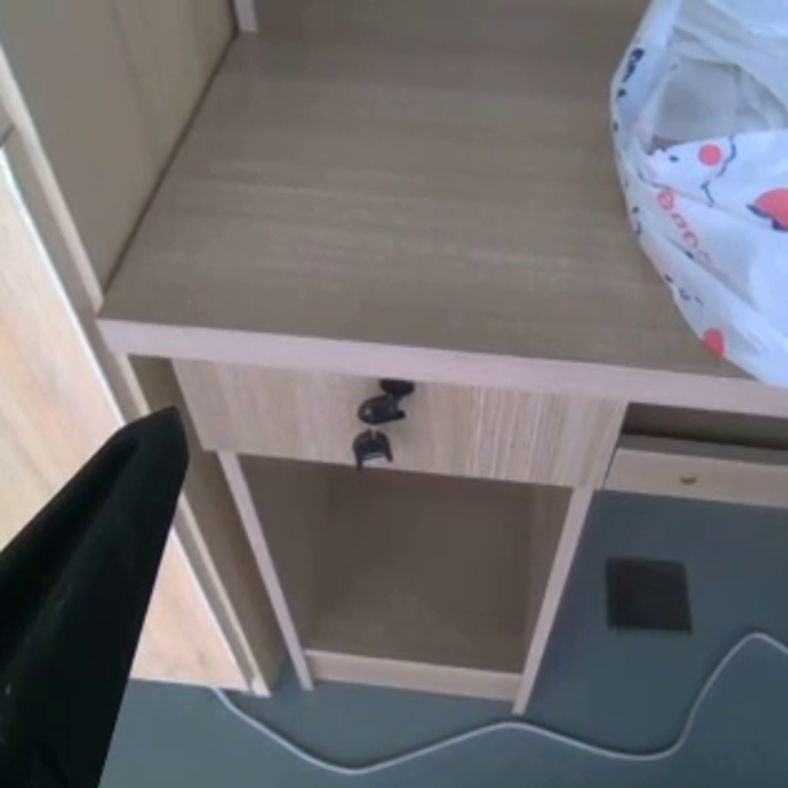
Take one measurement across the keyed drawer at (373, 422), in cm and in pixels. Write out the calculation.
Actual size ≈ 28.2 cm
Endpoints: (190, 405), (610, 445)
Apparent size = √((610 - 190)² + (445 - 405)²) = 422 px
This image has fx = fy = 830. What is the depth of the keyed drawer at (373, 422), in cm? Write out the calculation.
Distance from the camera = focal length · actual size / apparent size = 830 · 28.2 / 422 = 55.5 cm
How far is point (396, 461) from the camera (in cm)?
58.0
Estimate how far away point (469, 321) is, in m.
0.485
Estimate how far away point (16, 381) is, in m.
0.541
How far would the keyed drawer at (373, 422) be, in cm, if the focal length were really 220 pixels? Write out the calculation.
Distance from the camera = focal length · actual size / apparent size = 220 · 28.2 / 422 = 14.7 cm
